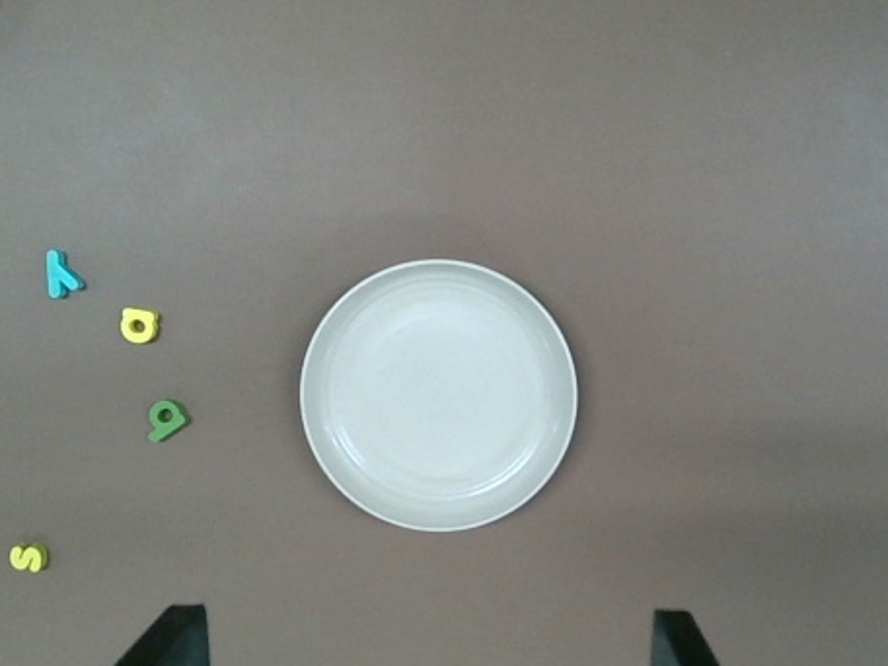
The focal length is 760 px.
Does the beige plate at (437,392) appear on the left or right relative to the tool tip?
left
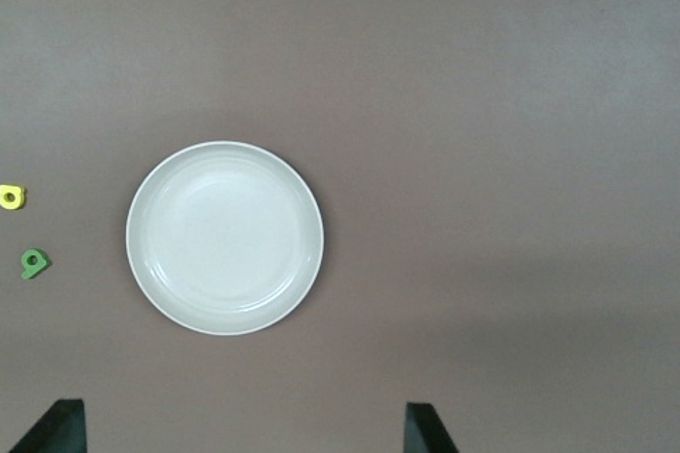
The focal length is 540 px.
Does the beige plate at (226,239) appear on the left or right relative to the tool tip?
left
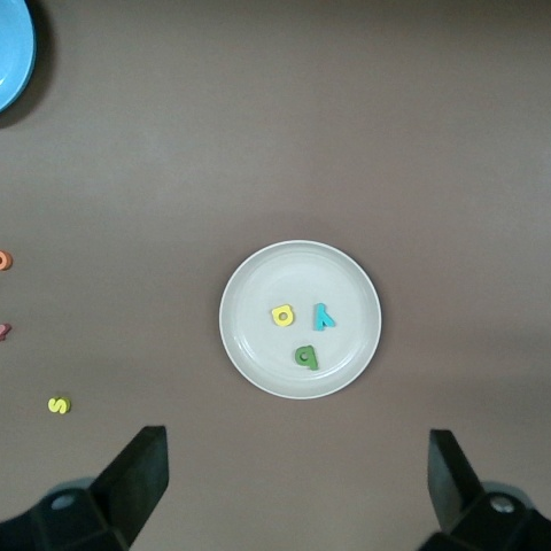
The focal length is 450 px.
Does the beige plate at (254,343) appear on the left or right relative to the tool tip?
left
